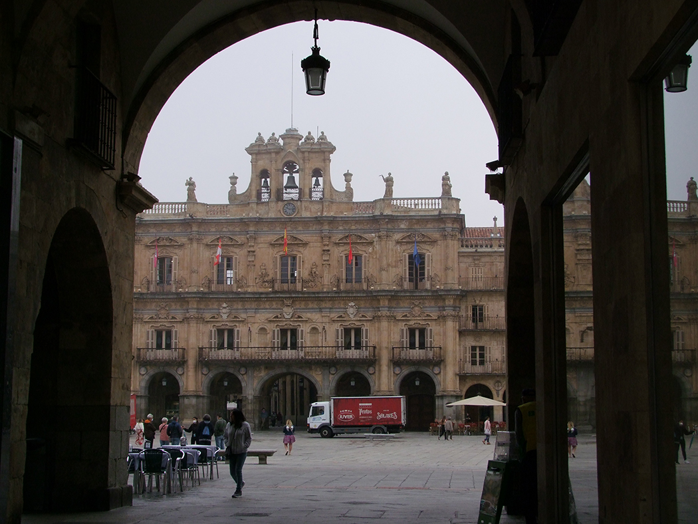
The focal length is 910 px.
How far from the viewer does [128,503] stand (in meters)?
11.2

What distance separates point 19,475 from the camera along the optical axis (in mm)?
7965

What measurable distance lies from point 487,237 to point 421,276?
5.68 metres

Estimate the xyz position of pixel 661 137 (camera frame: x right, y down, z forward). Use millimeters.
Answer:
(1695, -672, 4910)

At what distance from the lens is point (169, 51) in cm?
1152

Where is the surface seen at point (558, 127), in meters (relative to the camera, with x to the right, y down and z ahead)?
(1.68, -1.08, 7.27)

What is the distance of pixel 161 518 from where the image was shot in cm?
1019

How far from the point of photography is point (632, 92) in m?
5.10

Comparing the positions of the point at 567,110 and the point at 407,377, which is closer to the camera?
the point at 567,110

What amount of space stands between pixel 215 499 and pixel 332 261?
3959cm

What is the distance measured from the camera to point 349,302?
52.0m

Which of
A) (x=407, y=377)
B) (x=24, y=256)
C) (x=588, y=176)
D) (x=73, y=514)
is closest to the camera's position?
(x=588, y=176)

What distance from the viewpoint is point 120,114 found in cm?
1106

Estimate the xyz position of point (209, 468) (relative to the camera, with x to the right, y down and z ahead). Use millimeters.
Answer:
(-3021, 4477, 19656)

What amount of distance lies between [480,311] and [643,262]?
47.6m

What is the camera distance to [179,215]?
176 ft

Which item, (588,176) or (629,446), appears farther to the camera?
(588,176)

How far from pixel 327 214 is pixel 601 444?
47225 mm

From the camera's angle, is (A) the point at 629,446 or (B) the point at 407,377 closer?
(A) the point at 629,446

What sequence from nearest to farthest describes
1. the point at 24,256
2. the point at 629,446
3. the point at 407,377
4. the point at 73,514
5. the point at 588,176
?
1. the point at 629,446
2. the point at 588,176
3. the point at 24,256
4. the point at 73,514
5. the point at 407,377

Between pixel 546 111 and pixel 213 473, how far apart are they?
1323cm

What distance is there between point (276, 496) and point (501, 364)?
126ft

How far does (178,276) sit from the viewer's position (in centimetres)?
5294
